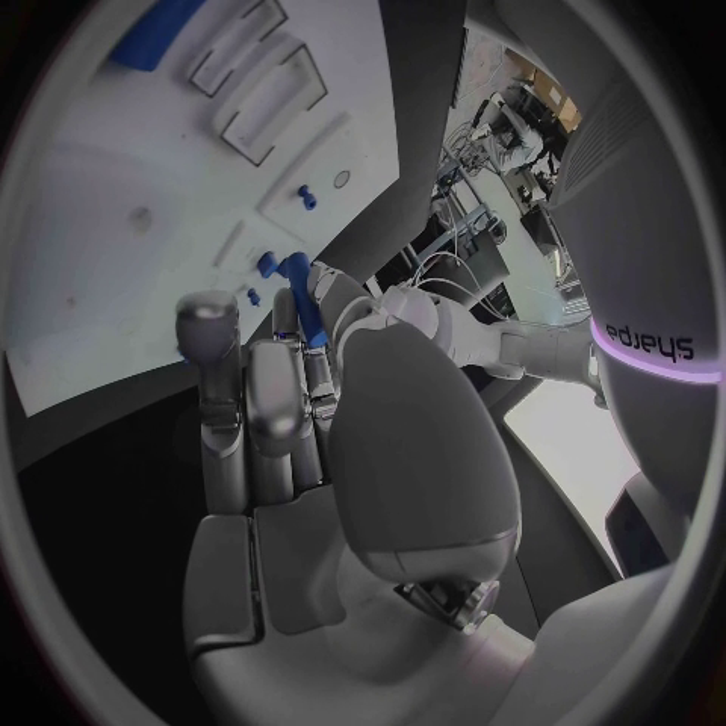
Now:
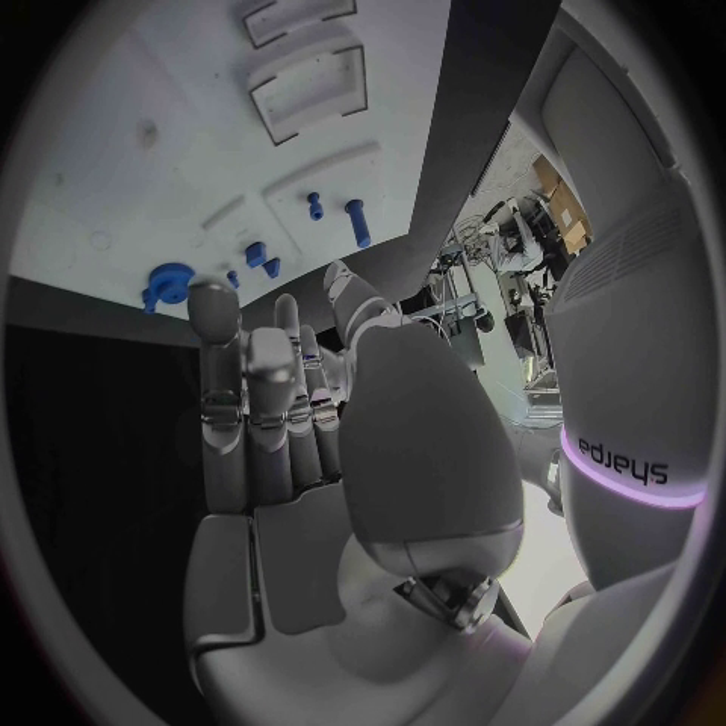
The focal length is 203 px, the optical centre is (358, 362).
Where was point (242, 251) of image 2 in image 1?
[255, 268]
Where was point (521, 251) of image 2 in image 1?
[519, 144]
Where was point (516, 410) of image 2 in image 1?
[551, 311]
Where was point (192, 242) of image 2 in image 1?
[209, 282]
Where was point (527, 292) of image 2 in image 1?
[536, 185]
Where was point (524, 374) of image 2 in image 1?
[552, 270]
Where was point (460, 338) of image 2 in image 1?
[479, 255]
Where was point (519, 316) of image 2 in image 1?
[534, 212]
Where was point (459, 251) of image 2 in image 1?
[456, 167]
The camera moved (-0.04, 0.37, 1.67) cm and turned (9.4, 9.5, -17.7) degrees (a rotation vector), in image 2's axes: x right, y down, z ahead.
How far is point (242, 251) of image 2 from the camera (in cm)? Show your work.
Same point in image 1: (255, 268)
Lens distortion: too large to triangulate
Estimated depth ≈ 19.9 cm
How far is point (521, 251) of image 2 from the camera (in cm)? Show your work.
Same point in image 1: (519, 144)
Lens distortion: too large to triangulate
Estimated depth ≈ 181.6 cm
